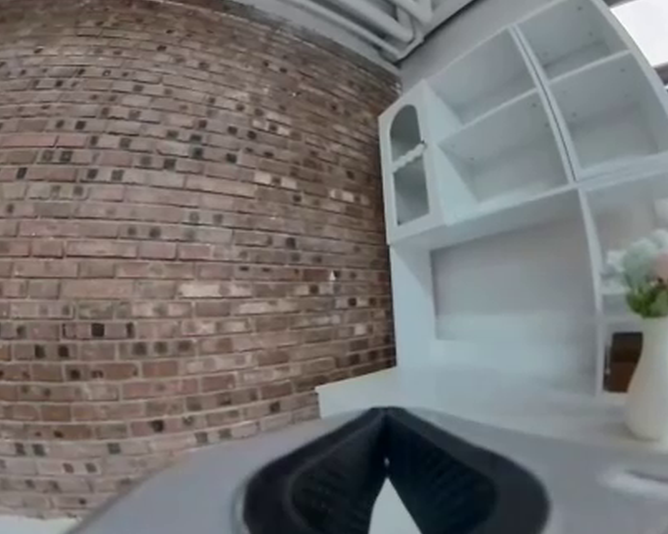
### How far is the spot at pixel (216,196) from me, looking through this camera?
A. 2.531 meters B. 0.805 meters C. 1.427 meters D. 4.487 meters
B

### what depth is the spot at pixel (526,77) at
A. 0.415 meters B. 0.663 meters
B

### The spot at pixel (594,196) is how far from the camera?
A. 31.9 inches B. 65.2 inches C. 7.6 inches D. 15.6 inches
D

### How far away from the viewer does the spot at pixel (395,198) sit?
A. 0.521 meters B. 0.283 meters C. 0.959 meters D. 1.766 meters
C

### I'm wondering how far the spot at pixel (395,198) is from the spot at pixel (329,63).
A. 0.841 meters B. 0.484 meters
A

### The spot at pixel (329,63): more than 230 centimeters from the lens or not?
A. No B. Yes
A

